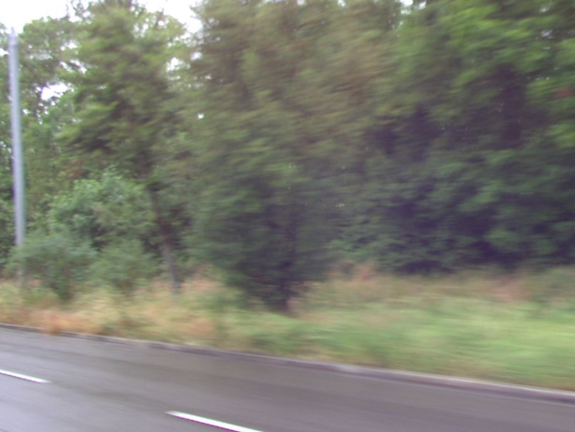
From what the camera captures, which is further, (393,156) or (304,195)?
(393,156)

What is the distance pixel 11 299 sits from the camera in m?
19.9

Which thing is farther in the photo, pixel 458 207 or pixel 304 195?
pixel 458 207

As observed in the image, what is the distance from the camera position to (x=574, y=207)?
1477 centimetres

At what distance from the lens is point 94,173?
34.3m

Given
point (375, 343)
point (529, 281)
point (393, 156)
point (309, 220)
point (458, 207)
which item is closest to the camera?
point (375, 343)

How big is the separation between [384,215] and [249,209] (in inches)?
328

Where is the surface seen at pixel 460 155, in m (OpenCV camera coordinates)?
(4.50, -1.52, 16.75)

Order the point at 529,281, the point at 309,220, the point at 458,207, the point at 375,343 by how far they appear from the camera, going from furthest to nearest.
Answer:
the point at 458,207 → the point at 529,281 → the point at 309,220 → the point at 375,343

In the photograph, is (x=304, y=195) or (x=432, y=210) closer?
(x=304, y=195)

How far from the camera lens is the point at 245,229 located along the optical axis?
1251cm

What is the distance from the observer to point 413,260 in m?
18.1

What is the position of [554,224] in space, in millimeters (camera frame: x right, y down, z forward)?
(7333, 219, 17436)

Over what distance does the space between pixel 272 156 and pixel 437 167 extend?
7477 millimetres

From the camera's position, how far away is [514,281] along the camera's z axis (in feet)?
52.6

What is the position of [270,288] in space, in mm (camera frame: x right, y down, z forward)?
(-285, 1360, 12710)

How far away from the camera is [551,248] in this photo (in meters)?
15.6

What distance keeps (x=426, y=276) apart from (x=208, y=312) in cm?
836

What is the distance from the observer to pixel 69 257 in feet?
64.9

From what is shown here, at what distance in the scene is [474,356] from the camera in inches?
319

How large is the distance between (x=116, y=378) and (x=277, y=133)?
640 centimetres

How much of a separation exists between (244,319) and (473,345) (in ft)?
15.1

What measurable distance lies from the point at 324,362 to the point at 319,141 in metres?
4.64
